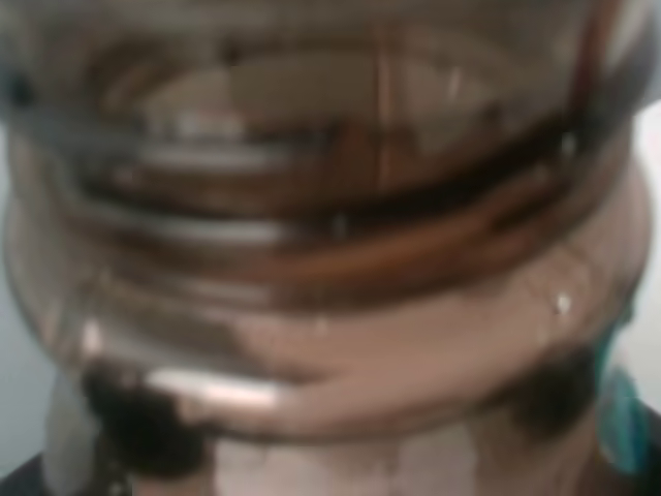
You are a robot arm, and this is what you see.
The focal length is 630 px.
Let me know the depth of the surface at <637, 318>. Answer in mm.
282 mm
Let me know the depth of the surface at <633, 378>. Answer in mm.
258 mm
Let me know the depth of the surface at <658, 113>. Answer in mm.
400 mm
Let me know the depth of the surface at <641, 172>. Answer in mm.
358 mm
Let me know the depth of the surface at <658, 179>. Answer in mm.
353 mm
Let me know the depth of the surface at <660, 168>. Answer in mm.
360 mm
